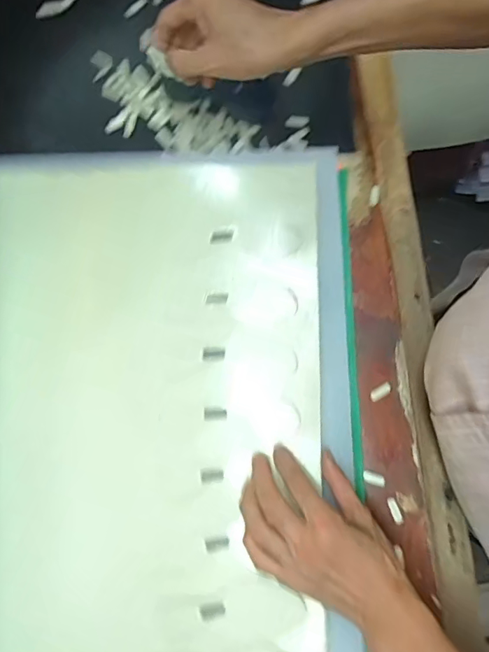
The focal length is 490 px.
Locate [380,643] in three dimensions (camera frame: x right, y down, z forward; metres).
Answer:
(0.106, 0.246, 0.385)

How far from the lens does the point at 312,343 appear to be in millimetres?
478

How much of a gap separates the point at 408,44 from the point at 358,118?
15.2 cm

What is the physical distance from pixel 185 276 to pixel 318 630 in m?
0.348

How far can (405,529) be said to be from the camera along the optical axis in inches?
19.23

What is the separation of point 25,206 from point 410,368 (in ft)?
1.387

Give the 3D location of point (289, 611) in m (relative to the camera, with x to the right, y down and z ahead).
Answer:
(0.040, 0.251, 0.437)

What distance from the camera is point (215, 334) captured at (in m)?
0.484

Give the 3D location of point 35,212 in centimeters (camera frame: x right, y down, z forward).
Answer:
(-21.3, -11.6, 49.9)

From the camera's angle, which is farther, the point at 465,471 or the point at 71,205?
the point at 71,205

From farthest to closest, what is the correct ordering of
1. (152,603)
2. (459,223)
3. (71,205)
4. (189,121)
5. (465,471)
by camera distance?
(459,223)
(189,121)
(71,205)
(152,603)
(465,471)

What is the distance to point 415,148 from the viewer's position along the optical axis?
39.53 inches

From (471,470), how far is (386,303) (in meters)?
0.209

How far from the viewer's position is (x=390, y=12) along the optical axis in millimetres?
374

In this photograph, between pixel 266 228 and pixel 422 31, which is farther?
pixel 266 228

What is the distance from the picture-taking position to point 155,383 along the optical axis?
48.1 cm

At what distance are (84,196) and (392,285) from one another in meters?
0.338

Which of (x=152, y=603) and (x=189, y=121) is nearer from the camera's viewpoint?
(x=152, y=603)

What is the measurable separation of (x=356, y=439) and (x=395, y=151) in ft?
1.035

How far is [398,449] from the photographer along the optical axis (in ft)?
1.643

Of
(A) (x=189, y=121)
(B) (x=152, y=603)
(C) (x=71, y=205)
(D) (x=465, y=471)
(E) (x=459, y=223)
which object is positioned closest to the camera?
(D) (x=465, y=471)

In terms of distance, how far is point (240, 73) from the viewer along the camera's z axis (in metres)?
0.425

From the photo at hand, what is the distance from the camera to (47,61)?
0.608 meters
